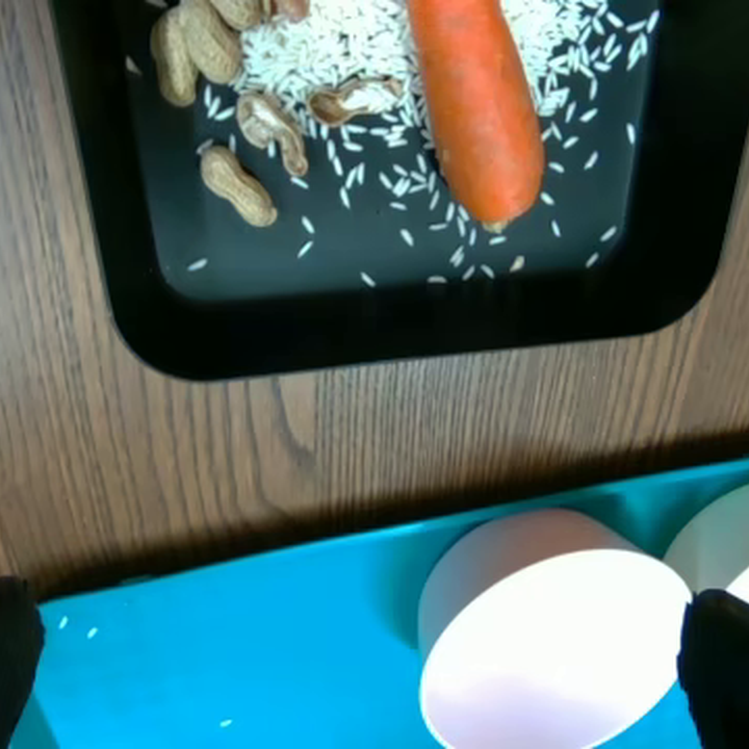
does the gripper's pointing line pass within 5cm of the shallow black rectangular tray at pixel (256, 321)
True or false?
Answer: true
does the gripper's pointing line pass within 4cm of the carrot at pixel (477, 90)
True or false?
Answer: false
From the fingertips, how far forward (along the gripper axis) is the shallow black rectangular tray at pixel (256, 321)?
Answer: Roughly 5.5in ahead of the tips.
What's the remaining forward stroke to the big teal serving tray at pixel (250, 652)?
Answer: 5.7in in the pointing direction.
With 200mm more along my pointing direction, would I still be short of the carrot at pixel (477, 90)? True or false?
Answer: false
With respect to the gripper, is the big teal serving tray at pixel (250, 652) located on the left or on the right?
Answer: left
